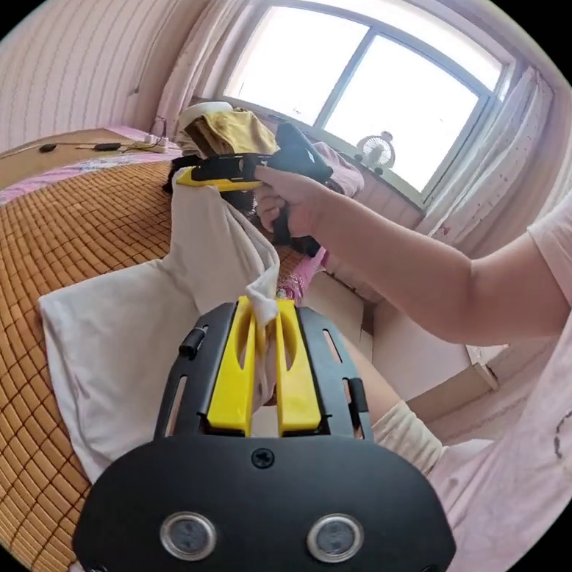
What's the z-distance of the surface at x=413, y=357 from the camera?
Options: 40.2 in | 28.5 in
40.2 in
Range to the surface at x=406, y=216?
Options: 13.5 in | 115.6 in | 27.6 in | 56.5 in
56.5 in
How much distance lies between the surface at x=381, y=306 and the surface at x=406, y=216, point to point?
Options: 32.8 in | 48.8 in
32.8 in
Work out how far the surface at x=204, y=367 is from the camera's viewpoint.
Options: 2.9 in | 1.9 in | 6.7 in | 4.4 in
2.9 in
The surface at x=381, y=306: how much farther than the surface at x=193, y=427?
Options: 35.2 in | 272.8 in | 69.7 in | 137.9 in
69.7 in
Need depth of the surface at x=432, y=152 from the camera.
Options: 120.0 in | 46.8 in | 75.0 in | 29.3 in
46.8 in
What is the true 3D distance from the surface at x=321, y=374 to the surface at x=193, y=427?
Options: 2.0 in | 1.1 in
2.0 in
